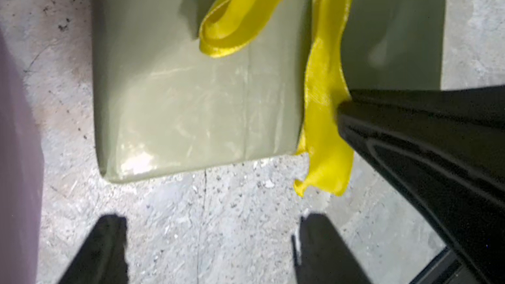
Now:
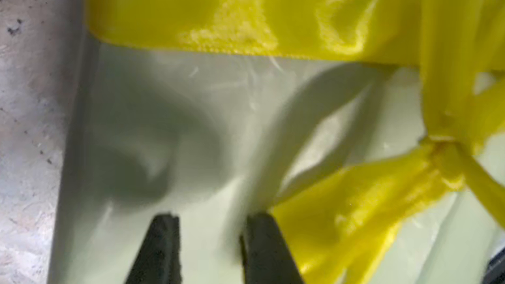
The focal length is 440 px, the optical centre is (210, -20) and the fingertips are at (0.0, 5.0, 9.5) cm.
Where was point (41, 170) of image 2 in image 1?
[78, 144]
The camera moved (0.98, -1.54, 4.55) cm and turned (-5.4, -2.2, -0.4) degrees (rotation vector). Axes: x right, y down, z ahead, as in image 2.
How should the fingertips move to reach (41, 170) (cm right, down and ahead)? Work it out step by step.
Same point in image 1: (78, 144)
Lens distortion: small
Corrected for the turn = (78, 144) rotated by (5.4, 2.2, 0.4) degrees = (99, 96)
Parallax in y = 96 − 170 = -74 px
Pixels from centre = 96 − (-20) = 116 px
Depth = (focal length × move down − pixels from centre × move ahead) ÷ parallax = (440 × (-1.54) − 116 × 4.55) ÷ (-74) = (-677.6 − 527.8) ÷ (-74) = -1205.4 ÷ (-74) = 16.3 cm
Right of the camera ≈ -6.3 cm
Down from the camera ≈ 6.6 cm
Offset = (right, down, depth) − fingertips = (-6.3, 6.6, 16.3) − (0.0, 5.0, 9.5) = (-6.3, 1.6, 6.8) cm
Between the fingers? no
